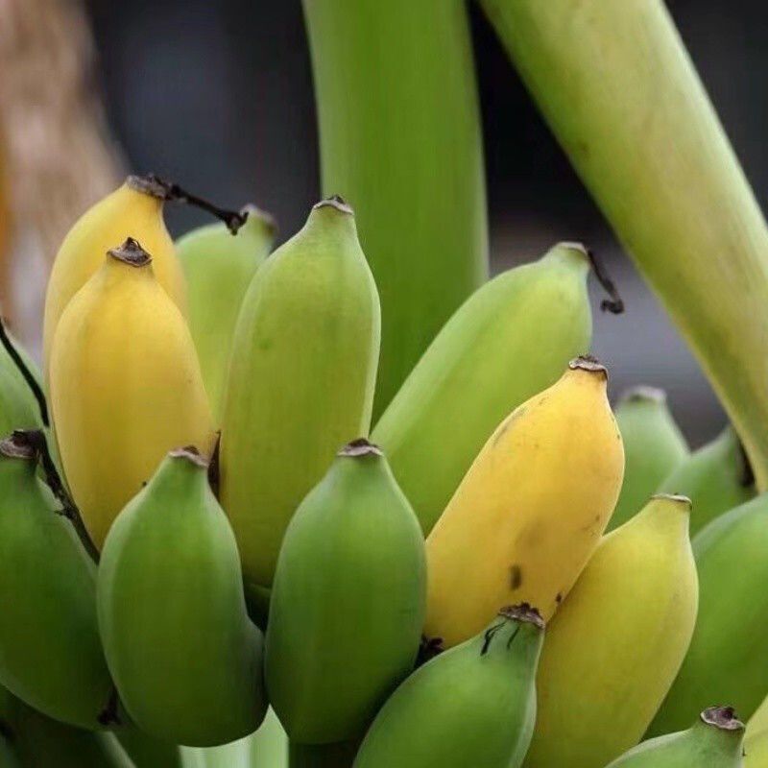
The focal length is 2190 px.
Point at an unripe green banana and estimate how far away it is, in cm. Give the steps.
Position in the image: (296, 380)
Edges: (247, 579), (339, 199)
Apparent size = √((339 - 247)² + (579 - 199)²) = 391 px
True size ≈ 10.4 cm
Depth = focal length · true size / apparent size = 2190 · 10.4 / 391 = 58.3 cm
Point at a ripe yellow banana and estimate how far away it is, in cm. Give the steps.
Position in the image: (124, 385)
Edges: (98, 546), (135, 241)
Apparent size = √((135 - 98)² + (546 - 241)²) = 307 px
True size ≈ 8.2 cm
Depth = focal length · true size / apparent size = 2190 · 8.2 / 307 = 58.5 cm
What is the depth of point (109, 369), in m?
0.577
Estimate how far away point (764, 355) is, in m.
0.674
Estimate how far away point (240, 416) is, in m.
0.589
